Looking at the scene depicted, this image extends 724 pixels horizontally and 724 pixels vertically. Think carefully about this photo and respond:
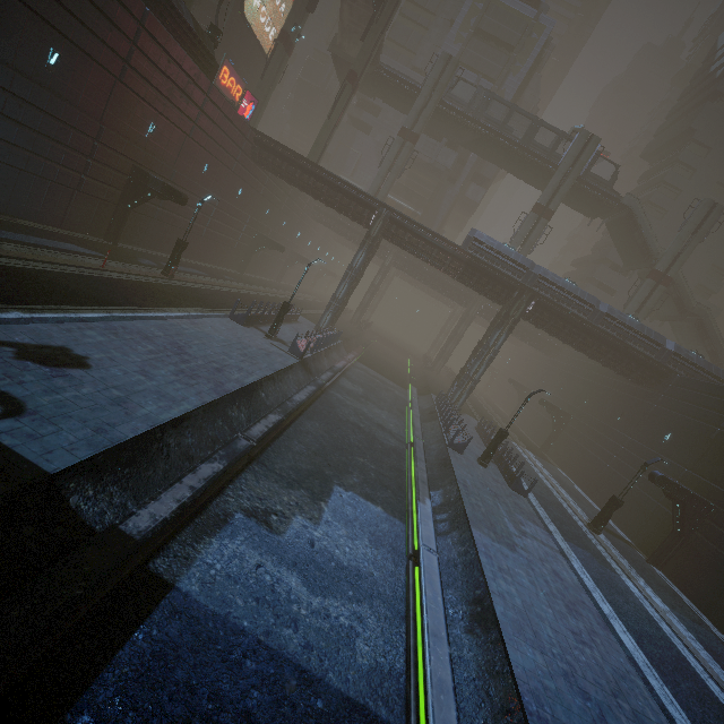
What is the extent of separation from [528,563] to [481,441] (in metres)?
14.7

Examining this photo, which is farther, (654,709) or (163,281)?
(163,281)

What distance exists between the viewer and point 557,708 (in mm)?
7688

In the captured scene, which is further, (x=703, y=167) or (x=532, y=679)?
(x=703, y=167)

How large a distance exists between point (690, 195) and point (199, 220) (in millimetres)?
62111

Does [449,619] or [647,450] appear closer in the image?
[449,619]

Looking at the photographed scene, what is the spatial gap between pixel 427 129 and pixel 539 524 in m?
50.6

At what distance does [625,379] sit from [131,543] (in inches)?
1557

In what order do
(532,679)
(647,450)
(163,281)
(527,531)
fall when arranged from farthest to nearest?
(647,450), (163,281), (527,531), (532,679)

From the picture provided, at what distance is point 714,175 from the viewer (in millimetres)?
48500

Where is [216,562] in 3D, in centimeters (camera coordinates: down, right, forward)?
(435, -315, 784)

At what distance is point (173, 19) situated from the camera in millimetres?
20031

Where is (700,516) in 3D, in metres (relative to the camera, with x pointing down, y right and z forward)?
(8.78, 19.27, 20.59)

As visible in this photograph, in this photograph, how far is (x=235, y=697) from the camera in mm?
5848

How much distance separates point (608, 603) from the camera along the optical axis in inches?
538

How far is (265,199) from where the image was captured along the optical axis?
37.9m

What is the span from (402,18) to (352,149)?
19902mm

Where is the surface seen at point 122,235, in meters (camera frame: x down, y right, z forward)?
(-8.36, -15.85, 23.98)

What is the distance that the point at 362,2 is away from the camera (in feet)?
116

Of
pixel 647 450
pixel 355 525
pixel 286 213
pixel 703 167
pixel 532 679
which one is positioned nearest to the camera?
pixel 532 679

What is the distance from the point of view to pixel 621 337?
28828 mm

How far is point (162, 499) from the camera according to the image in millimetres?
7645

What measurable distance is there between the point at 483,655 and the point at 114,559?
8.39m
